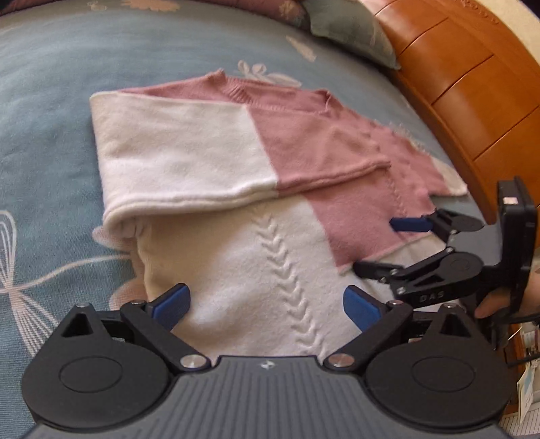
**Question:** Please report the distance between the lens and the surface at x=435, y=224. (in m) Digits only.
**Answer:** 0.245

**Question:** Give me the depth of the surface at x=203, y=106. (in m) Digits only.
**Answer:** 0.231

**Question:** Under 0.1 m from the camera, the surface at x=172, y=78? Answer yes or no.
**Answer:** No.

